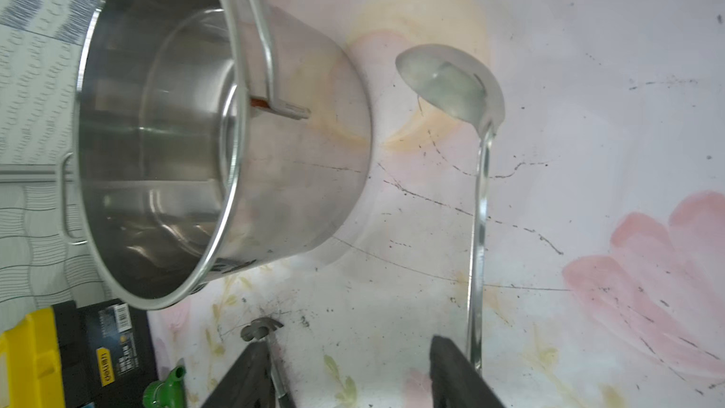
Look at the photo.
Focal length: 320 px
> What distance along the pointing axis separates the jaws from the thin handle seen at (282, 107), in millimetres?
Roughly 136 millimetres.
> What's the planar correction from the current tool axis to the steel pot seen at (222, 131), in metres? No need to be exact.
Go 0.18 metres to the left and 0.06 metres down.
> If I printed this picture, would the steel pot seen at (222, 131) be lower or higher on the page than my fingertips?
The steel pot seen at (222, 131) is higher in the picture.
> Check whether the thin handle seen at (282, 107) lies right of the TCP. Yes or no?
No.
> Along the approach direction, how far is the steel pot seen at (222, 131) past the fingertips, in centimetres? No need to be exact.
Looks like 36 centimetres.
